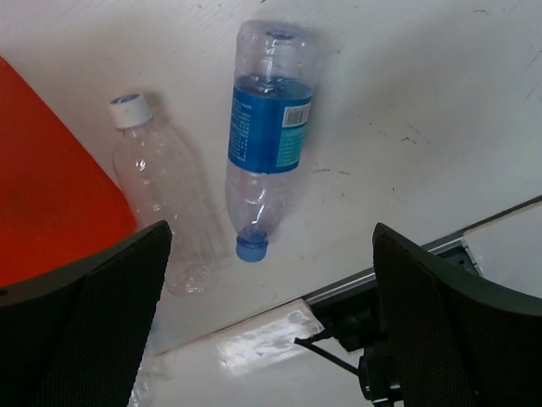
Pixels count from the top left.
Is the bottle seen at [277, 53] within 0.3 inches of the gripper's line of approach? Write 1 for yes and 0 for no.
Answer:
0
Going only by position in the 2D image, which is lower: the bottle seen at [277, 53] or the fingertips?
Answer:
the fingertips
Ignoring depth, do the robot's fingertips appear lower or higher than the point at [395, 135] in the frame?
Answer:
lower
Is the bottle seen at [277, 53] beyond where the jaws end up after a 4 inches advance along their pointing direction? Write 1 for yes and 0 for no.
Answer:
1
